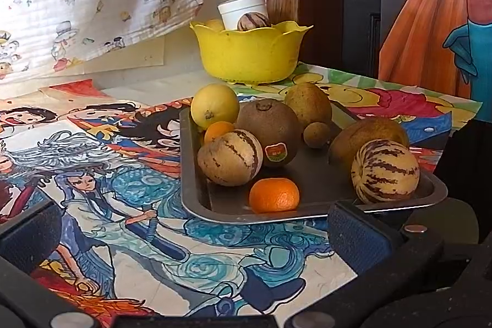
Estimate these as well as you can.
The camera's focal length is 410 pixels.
Input: Consider two claims. First: the white jar is farther from the lens than the small brown fruit seen at column 316, row 135. Second: the small brown fruit seen at column 316, row 135 is farther from the lens than the white jar. Which one is wrong, the first claim or the second claim?
Output: the second claim
Input: In the camera view, does sliding the small brown fruit seen at column 316, row 135 away from the striped melon mean moving it right or left?
Output: right
Input: Keeping the greenish-brown fruit seen at column 308, row 103 visible while masking the striped melon, from which side of the image should a card slide in: right or left?
Output: left
Input: To widen the gap between the white jar and the small brown fruit seen at column 316, row 135 by nudging only the small brown fruit seen at column 316, row 135, which side of the small brown fruit seen at column 316, row 135 do you touch, left or right, in the camera's view?
Output: left
Input: For the small brown fruit seen at column 316, row 135 and the white jar to be equally far from the camera by moving only the small brown fruit seen at column 316, row 135, should the small brown fruit seen at column 316, row 135 go away from the camera or toward the camera?
Output: away from the camera
